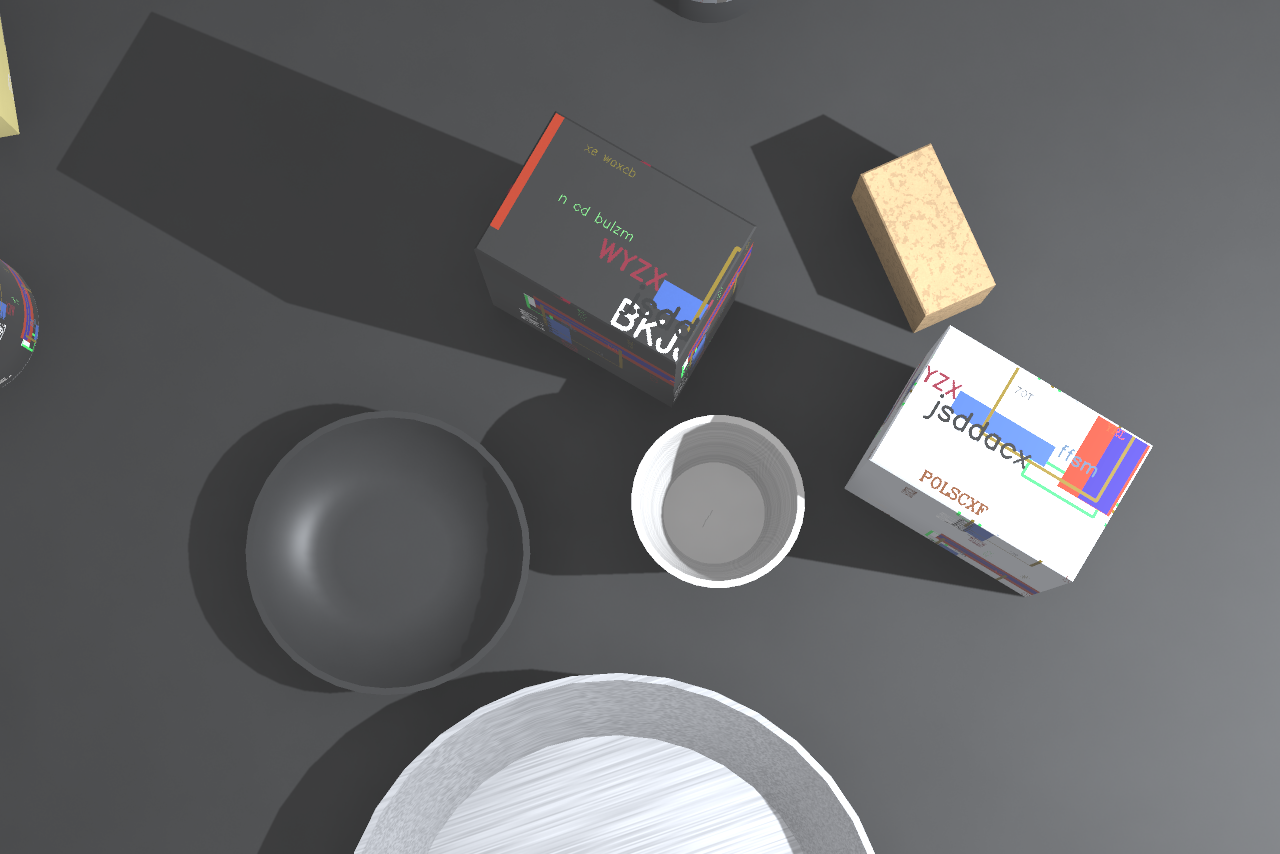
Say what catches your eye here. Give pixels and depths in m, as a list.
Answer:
- bowl (387, 552): 1.398 m
- box (922, 238): 1.353 m

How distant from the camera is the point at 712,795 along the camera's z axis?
4.553ft

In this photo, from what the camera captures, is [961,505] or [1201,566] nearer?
[961,505]

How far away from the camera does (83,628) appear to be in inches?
55.07

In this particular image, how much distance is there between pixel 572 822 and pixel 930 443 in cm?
26.1

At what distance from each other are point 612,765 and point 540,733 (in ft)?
0.120

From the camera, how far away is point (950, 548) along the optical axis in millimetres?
1387

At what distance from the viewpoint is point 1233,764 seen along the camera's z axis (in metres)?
1.393

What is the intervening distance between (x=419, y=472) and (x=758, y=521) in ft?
0.503

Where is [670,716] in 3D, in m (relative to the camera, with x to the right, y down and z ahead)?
(0.013, 0.127, 1.372)

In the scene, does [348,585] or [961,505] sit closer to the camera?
[961,505]

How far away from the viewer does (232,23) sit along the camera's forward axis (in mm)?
1425

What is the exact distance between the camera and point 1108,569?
4.597 ft

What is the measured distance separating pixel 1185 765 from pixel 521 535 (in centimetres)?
31.3

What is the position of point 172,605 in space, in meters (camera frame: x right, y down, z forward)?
(-0.209, 0.080, 1.400)

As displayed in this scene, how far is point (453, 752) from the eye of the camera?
4.460ft

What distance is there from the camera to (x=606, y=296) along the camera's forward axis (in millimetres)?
1243
